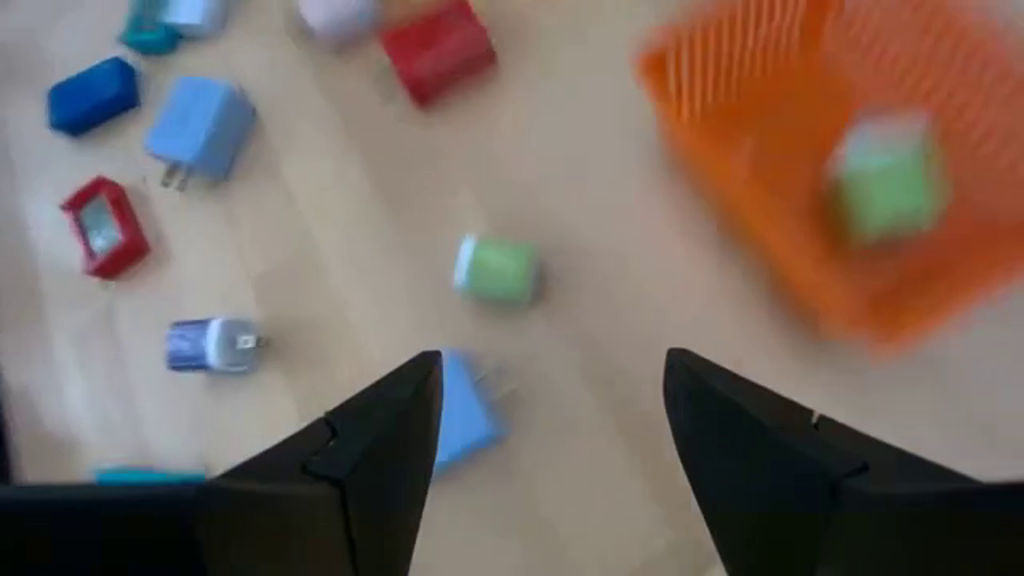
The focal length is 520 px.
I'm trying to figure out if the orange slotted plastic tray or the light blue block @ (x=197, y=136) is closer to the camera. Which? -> The orange slotted plastic tray is closest.
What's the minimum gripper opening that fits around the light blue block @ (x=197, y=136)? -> Looks like 5 cm.
